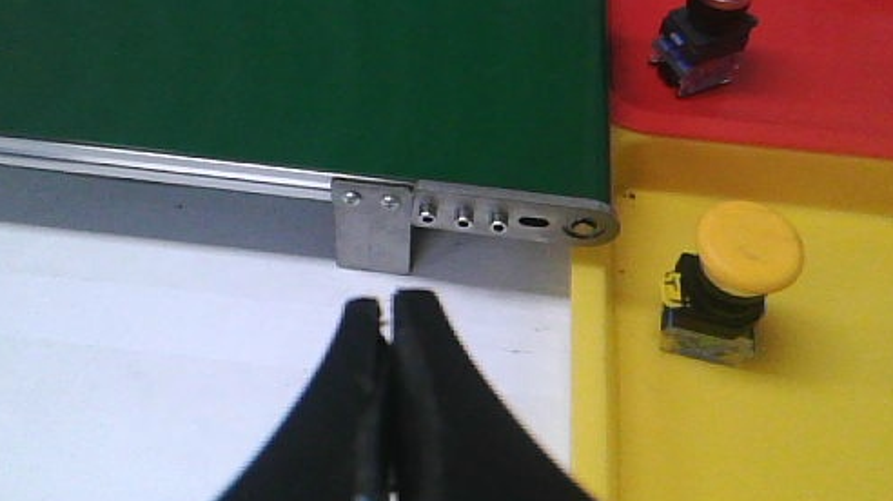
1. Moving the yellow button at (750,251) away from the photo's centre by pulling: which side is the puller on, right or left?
right
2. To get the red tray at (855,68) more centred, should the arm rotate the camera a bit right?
yes
